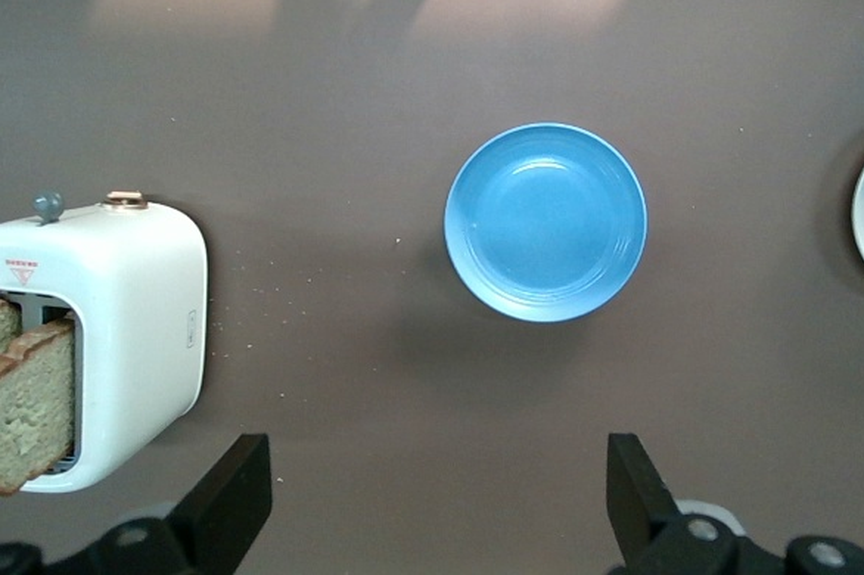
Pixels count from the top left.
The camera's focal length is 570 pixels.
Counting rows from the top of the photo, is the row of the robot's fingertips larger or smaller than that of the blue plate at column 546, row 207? Larger.
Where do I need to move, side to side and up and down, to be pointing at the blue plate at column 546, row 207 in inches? 3.1 inches to the right and 1.8 inches up.
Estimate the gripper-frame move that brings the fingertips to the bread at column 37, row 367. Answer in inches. 12.3 inches to the left, 2.5 inches down and 9.7 inches forward.
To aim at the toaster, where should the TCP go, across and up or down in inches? 10.9 inches to the left and 0.4 inches up.
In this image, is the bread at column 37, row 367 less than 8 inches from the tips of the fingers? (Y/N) N.
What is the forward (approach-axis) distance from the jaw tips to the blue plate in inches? 16.6 inches.
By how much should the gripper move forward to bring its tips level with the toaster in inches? 11.5 inches.
